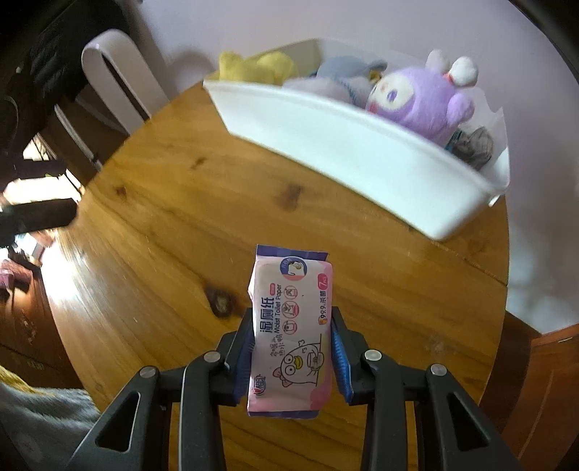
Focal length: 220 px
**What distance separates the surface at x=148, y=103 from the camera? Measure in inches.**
13.7 inches

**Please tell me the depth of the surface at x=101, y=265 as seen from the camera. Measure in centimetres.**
19.3 centimetres

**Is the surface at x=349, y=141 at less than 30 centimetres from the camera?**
yes

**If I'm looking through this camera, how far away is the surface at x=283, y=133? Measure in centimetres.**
17.6 centimetres

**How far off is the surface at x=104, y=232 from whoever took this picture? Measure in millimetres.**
215 millimetres

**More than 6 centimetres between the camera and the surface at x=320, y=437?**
yes

